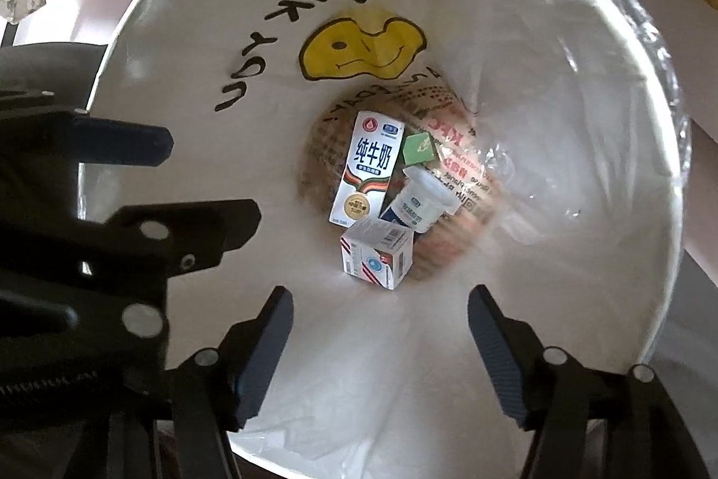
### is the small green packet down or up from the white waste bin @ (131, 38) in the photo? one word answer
down

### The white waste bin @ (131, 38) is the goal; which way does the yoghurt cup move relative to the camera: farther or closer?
closer

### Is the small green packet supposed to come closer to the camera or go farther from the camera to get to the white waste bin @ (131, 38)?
closer

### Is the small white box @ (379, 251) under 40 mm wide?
no

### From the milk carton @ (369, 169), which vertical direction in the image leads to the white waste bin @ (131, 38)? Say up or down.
up

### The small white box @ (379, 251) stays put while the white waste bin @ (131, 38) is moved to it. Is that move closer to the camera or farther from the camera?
farther

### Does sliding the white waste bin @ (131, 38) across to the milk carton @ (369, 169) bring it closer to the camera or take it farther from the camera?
farther

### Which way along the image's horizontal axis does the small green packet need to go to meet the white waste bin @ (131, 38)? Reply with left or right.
left

